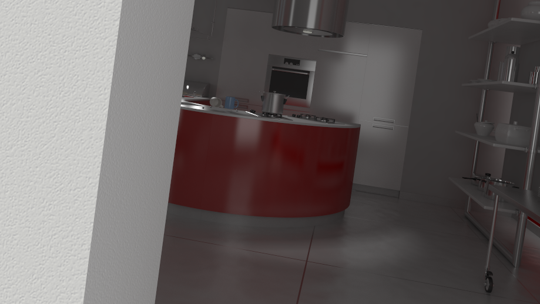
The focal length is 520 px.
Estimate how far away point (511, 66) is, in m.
4.353
